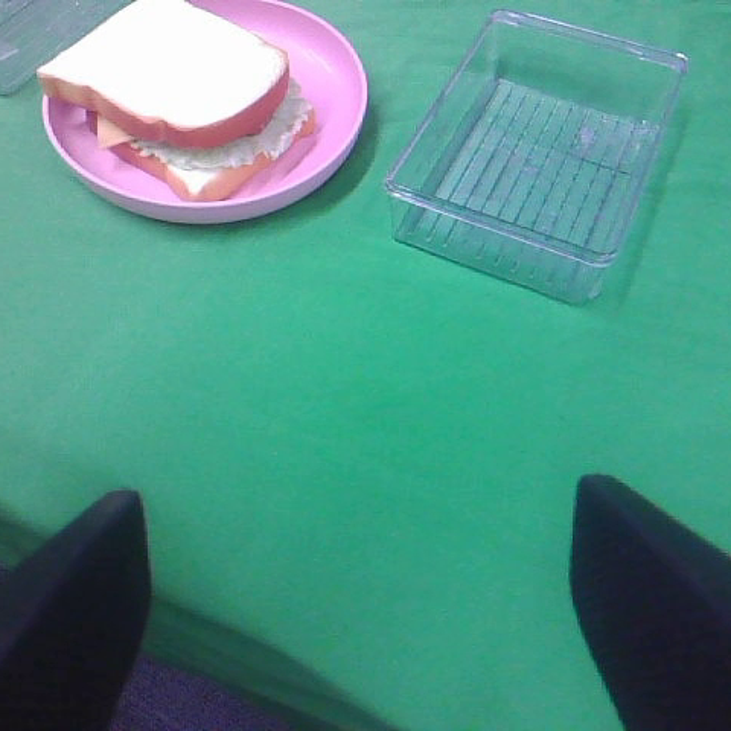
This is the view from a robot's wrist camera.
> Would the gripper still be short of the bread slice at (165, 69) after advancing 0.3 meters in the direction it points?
yes
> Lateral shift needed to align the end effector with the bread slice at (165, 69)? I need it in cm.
10.5 centimeters left
